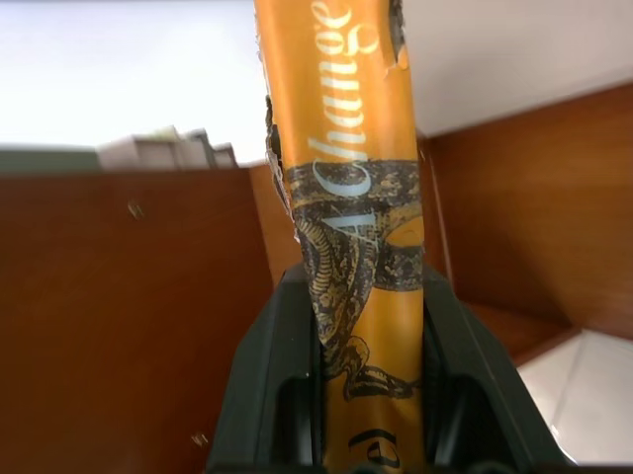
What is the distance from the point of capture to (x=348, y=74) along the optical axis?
0.201 feet

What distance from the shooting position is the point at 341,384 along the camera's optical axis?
0.214 ft

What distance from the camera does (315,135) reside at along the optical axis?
0.206 feet

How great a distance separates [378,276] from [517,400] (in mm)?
28

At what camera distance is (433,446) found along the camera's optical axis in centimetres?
6.7

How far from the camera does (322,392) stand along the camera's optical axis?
2.60 inches

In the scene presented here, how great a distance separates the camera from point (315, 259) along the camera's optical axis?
0.06 m

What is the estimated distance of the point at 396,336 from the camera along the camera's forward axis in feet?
0.21

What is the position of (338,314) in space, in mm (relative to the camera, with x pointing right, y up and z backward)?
(4, -12, -64)

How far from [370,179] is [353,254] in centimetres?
1.2

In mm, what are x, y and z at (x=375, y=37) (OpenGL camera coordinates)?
(9, 32, -61)

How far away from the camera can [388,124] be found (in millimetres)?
62

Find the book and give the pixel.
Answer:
[351,188]

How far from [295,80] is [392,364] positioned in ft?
0.16

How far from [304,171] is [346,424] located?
4.3 cm
